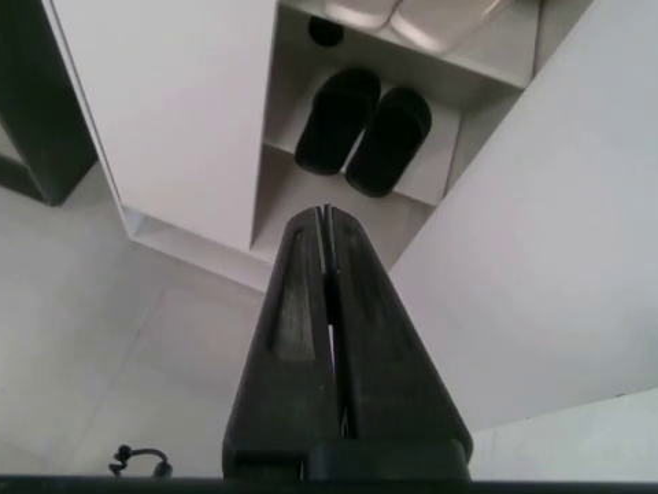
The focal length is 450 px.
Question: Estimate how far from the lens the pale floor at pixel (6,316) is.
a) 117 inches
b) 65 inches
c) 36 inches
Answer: c

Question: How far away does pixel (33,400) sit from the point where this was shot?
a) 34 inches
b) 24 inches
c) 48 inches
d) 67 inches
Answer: a

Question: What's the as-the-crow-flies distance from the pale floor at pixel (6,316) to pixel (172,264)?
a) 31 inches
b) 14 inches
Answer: b

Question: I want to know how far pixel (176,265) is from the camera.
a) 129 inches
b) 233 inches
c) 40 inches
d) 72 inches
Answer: c

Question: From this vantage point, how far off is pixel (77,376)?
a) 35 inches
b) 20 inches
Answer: a

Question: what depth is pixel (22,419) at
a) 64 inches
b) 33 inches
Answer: b

